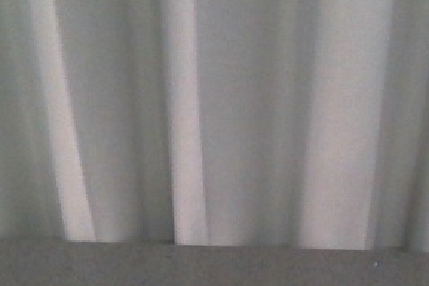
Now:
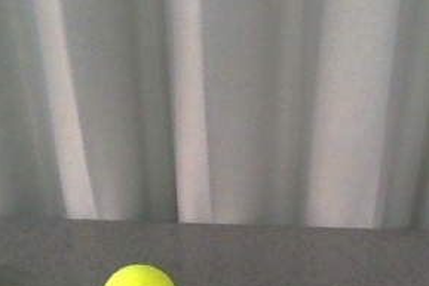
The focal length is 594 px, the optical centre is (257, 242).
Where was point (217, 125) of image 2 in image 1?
[213, 151]
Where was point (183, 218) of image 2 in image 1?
[179, 239]
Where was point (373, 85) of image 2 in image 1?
[365, 113]
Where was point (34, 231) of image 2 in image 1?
[34, 253]
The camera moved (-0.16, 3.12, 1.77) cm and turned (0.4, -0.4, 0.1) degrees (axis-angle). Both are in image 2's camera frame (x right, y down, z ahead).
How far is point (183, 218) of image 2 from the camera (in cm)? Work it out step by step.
Match in image 1: (179, 239)
Lens distortion: small
With the camera's turn undone = (179, 239) rotated by (-0.4, 0.4, -0.1) degrees = (183, 243)
Disparity in y = 243 − 218 = 25 px
Pixels from centre = 243 − 242 = 1 px
Depth = (focal length × move down − pixels from centre × move ahead) ÷ disparity = (594 × 3.12 − 1 × 1.77) ÷ 25 = (1853.28 − 1.77) ÷ 25 = 1851.51 ÷ 25 = 74.1 cm
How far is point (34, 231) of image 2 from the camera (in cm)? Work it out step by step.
Match in image 1: (34, 253)
Lens distortion: small
With the camera's turn undone = (34, 253) rotated by (-0.4, 0.4, -0.1) degrees = (39, 257)
Disparity in y = 257 − 231 = 26 px
Pixels from centre = 257 − 242 = 15 px
Depth = (focal length × move down − pixels from centre × move ahead) ÷ disparity = (594 × 3.12 − 15 × 1.77) ÷ 26 = (1853.28 − 26.55) ÷ 26 = 1826.73 ÷ 26 = 70.3 cm
